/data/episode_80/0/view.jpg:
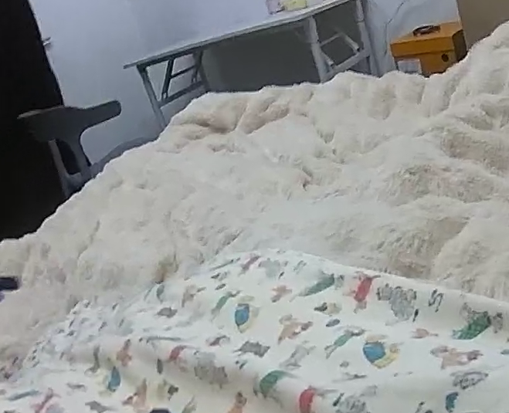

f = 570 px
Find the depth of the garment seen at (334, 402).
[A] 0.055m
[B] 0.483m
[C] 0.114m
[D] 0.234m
[D] 0.234m
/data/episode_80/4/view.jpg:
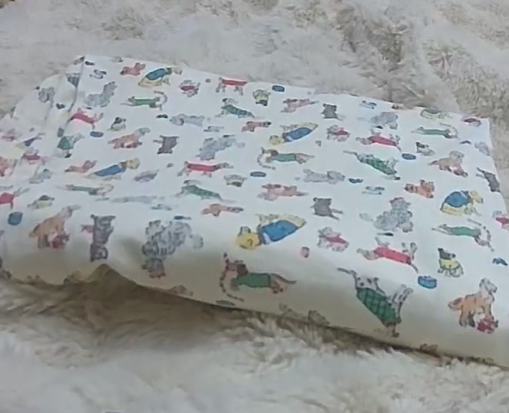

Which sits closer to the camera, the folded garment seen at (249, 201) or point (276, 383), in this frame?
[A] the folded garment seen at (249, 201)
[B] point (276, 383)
[B] point (276, 383)
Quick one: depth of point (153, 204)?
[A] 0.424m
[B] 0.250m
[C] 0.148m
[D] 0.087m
[B] 0.250m
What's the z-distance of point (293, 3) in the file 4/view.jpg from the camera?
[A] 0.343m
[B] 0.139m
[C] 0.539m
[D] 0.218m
[C] 0.539m
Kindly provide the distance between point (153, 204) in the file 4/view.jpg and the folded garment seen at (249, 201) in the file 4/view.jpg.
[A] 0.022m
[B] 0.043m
[B] 0.043m
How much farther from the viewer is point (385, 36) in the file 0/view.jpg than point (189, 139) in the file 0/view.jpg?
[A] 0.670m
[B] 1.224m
[A] 0.670m
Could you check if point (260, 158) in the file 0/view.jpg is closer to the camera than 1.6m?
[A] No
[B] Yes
[B] Yes
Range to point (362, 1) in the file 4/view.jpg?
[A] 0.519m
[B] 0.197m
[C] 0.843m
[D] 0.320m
[A] 0.519m
